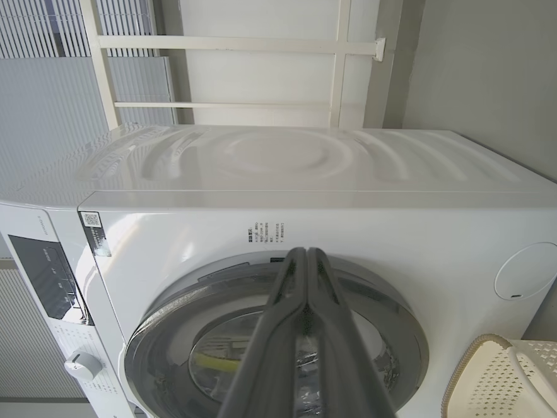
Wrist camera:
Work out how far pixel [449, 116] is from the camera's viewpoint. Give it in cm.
about 72.3 centimeters
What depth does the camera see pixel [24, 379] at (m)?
about 1.845 meters
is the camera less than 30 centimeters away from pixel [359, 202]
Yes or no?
no
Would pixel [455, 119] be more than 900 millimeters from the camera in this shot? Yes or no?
no
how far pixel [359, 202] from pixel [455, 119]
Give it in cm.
about 49.7 centimeters
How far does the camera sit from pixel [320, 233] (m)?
about 0.374 meters
